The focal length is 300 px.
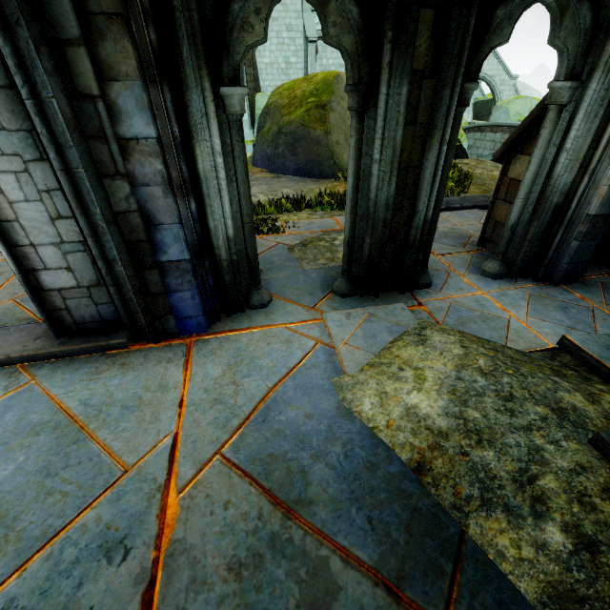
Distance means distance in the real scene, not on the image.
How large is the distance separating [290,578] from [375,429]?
42.4 inches

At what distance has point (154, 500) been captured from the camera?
6.49 feet

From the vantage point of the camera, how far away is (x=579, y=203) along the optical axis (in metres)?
3.55

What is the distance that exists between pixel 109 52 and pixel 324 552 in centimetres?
337

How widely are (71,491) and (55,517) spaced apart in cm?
15

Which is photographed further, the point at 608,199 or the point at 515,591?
the point at 608,199

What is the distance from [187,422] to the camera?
2449 millimetres

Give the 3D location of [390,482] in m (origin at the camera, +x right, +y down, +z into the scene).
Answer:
(0.57, 1.19, 2.04)

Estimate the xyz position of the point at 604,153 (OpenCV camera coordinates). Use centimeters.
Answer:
(320, -161, 325)

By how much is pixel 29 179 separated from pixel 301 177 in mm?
10032

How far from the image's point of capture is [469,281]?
13.9 feet

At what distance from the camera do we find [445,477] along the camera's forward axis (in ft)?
6.61

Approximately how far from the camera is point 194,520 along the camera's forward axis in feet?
6.18

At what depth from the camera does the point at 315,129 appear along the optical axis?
11227 millimetres

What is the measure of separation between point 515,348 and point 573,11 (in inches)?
123

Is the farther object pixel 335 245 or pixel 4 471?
pixel 335 245

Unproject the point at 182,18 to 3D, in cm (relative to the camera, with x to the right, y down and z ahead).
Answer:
(-87, -203, 216)

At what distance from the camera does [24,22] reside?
70.7 inches

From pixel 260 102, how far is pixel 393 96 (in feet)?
66.5

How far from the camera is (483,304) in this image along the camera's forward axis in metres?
3.78

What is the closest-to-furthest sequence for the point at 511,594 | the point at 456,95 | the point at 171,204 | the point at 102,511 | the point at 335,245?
the point at 511,594
the point at 102,511
the point at 171,204
the point at 456,95
the point at 335,245

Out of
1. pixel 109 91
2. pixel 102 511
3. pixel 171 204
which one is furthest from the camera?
pixel 171 204
